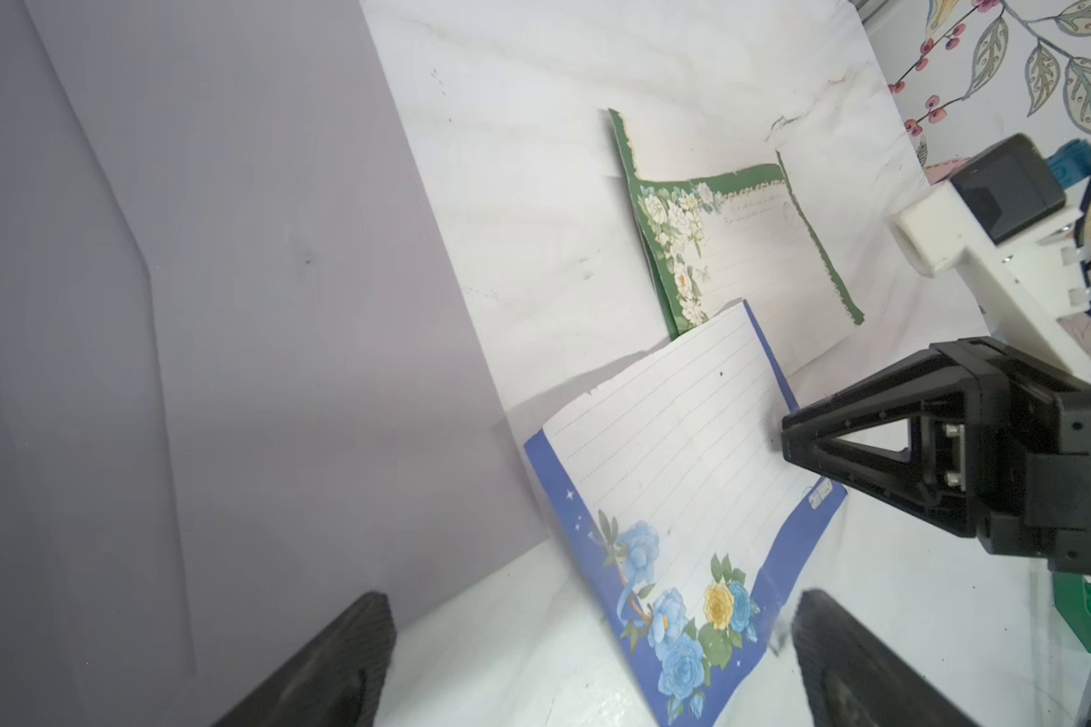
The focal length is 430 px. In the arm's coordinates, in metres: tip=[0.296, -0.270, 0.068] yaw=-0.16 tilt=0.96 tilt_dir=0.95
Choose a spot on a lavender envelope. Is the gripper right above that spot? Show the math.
Lavender envelope: pixel (220, 298)
Spot straight below the gripper: (504, 593)
Offset right in the picture ≈ -0.089 m
Offset up in the picture ≈ 0.076 m
Picture right, in the arm's axes = (cos(yaw), sin(yaw)) = (cos(-0.16), sin(-0.16)) = (0.987, -0.159)
Picture up, in the arm's axes = (-sin(yaw), cos(yaw)) = (0.159, 0.987)
Move = offset right × picture right + offset up × picture up = -0.089 × (0.987, -0.159) + 0.076 × (0.159, 0.987) = (-0.076, 0.089) m
Target = tip + move = (0.296, -0.270) + (-0.076, 0.089) = (0.220, -0.181) m
Length of the move = √((-0.076)² + 0.089²) = 0.117 m
Lined up (within 0.02 m)? 0.117 ≥ 0.02, so no
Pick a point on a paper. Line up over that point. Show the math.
Paper: pixel (673, 464)
Spot straight below the gripper: (504, 593)
Offset right in the picture ≈ 0.075 m
Offset up in the picture ≈ 0.045 m
Picture right, in the arm's axes = (cos(yaw), sin(yaw)) = (cos(-0.16), sin(-0.16)) = (0.987, -0.159)
Picture up, in the arm's axes = (-sin(yaw), cos(yaw)) = (0.159, 0.987)
Move = offset right × picture right + offset up × picture up = 0.075 × (0.987, -0.159) + 0.045 × (0.159, 0.987) = (0.081, 0.032) m
Target = tip + move = (0.296, -0.270) + (0.081, 0.032) = (0.377, -0.238) m
Length of the move = √(0.081² + 0.032²) = 0.087 m
Lined up before moving (within 0.02 m)? 0.087 ≥ 0.02, so no
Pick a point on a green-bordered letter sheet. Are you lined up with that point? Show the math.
Green-bordered letter sheet: pixel (733, 251)
Spot straight below the gripper: (504, 593)
Offset right in the picture ≈ 0.130 m
Offset up in the picture ≈ 0.169 m
Picture right, in the arm's axes = (cos(yaw), sin(yaw)) = (cos(-0.16), sin(-0.16)) = (0.987, -0.159)
Picture up, in the arm's axes = (-sin(yaw), cos(yaw)) = (0.159, 0.987)
Move = offset right × picture right + offset up × picture up = 0.130 × (0.987, -0.159) + 0.169 × (0.159, 0.987) = (0.155, 0.146) m
Target = tip + move = (0.296, -0.270) + (0.155, 0.146) = (0.451, -0.124) m
Length of the move = √(0.155² + 0.146²) = 0.213 m
Lined up (within 0.02 m)? 0.213 ≥ 0.02, so no
